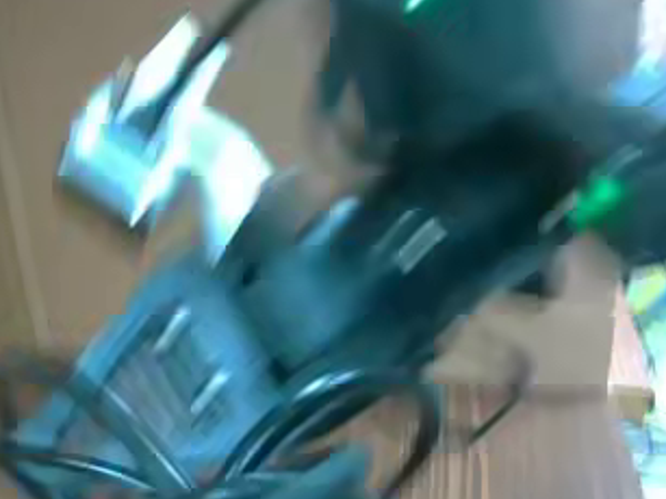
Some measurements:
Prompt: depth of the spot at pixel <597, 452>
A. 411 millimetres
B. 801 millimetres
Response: B

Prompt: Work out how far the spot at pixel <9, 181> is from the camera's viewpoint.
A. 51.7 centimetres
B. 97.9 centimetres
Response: B

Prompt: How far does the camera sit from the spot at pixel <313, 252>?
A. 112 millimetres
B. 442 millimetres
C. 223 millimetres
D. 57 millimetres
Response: C

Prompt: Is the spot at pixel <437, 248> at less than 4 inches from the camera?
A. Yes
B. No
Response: B

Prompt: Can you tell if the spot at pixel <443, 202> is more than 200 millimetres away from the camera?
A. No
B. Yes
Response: B

